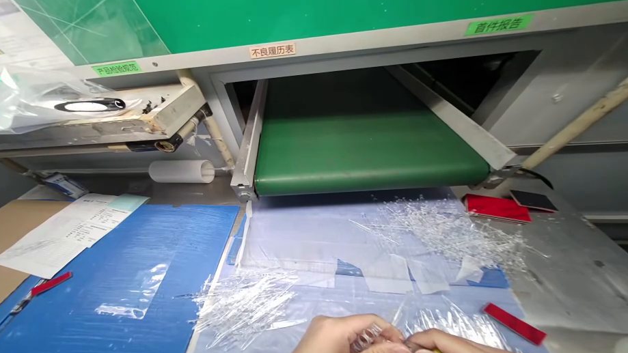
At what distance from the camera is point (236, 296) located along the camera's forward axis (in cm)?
31.6

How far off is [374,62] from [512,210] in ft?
1.588

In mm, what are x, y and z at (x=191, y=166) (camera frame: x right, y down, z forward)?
(-344, -41, 576)

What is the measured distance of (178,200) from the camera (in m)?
0.557

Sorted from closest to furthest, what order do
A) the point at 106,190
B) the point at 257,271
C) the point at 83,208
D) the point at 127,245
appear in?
the point at 257,271, the point at 127,245, the point at 83,208, the point at 106,190

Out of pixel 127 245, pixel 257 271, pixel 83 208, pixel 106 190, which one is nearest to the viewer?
pixel 257 271

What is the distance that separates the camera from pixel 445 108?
56.3 cm

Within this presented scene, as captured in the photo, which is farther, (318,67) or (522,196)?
(522,196)

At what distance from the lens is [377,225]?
0.474m

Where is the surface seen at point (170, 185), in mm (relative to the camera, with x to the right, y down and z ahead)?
(-435, 34, 599)

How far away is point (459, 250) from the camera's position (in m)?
0.415

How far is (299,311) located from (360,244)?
198 millimetres

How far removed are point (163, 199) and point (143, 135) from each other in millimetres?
361

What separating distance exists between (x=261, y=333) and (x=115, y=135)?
1.551ft

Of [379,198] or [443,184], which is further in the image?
[379,198]

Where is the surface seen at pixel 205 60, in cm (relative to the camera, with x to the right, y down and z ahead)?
(-17.4, -24.5, 35.7)

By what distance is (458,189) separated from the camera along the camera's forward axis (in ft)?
1.899

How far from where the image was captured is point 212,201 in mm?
552

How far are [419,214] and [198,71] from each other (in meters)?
0.588

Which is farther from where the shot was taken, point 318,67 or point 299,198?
point 299,198

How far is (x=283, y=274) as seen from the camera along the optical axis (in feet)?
1.212

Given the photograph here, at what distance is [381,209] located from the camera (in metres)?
0.518

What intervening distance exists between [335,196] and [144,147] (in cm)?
41.9
